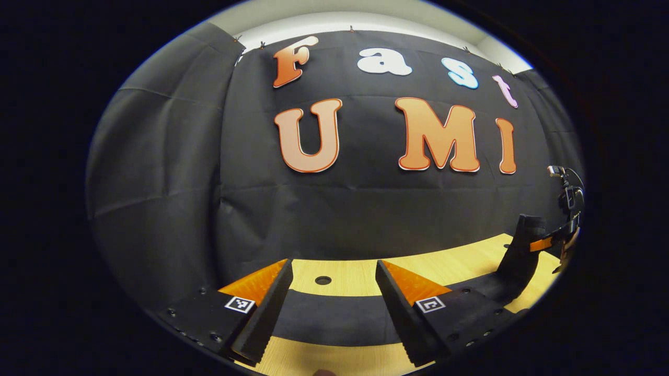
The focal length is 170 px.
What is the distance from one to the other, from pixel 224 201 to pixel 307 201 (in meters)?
0.351

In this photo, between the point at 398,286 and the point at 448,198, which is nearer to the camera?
the point at 398,286

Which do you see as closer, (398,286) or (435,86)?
(398,286)

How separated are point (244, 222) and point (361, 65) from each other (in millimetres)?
805

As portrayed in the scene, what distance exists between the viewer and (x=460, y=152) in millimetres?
407

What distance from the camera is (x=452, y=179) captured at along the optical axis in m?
0.428

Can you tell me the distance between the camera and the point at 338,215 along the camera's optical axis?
0.546 meters

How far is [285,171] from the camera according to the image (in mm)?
554

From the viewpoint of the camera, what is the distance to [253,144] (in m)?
0.533

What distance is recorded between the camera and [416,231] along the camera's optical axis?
48.7cm

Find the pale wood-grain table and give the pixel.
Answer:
[355, 274]

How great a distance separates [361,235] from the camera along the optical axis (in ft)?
1.762

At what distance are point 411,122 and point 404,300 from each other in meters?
0.547

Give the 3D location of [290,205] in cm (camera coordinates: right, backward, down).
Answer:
(-15.0, -55.7, 5.7)

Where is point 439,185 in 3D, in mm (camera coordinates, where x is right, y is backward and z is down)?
(326, -441, -18)

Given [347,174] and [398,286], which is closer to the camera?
[398,286]

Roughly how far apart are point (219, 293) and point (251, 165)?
0.560 meters

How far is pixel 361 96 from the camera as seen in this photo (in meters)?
0.468
